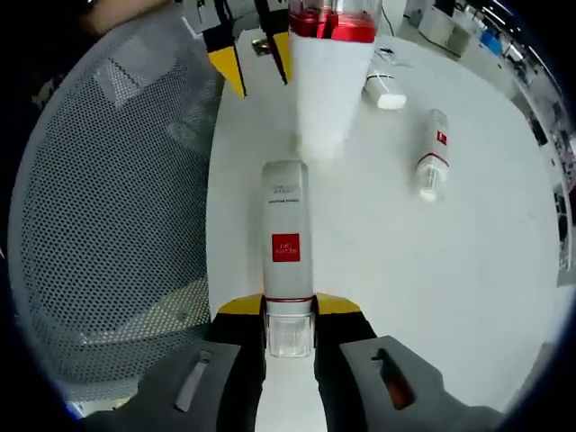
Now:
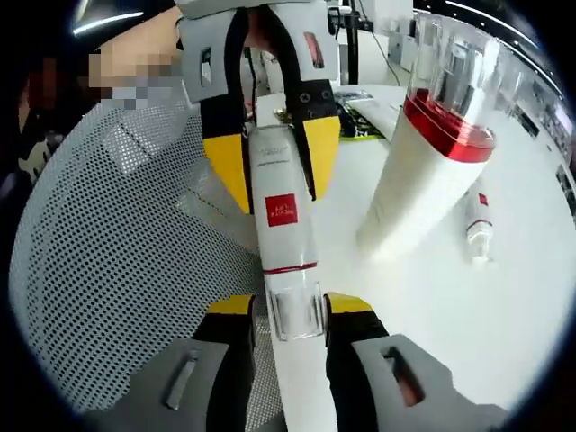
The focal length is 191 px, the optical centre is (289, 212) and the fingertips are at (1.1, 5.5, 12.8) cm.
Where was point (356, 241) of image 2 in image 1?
[292, 144]
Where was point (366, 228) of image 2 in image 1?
[296, 129]
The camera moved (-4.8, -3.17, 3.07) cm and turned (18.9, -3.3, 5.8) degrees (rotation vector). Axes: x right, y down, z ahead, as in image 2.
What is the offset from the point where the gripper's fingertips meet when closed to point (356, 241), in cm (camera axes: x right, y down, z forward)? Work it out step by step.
Match in image 1: (292, 144)
Lens distortion: small
Corrected for the turn = (292, 144) rotated by (-18.9, 3.3, -5.8) degrees = (299, 209)
Disparity in x = 299 − 356 = -57 px
Pixels from centre = 299 − 289 = 10 px
Depth = (focal length × move right − pixels from centre × move ahead) ÷ disparity = (191 × (-4.8) − 10 × 3.07) ÷ (-57) = (-916.8 − 30.7) ÷ (-57) = -947.5 ÷ (-57) = 16.6 cm
Right of the camera ≈ 6.2 cm
Down from the camera ≈ 2.7 cm
From the fingertips = (right, down, depth) − fingertips = (6.2, 2.7, 16.6) − (1.1, 5.5, 12.8) = (5.1, -2.8, 3.8) cm
Between the fingers? no
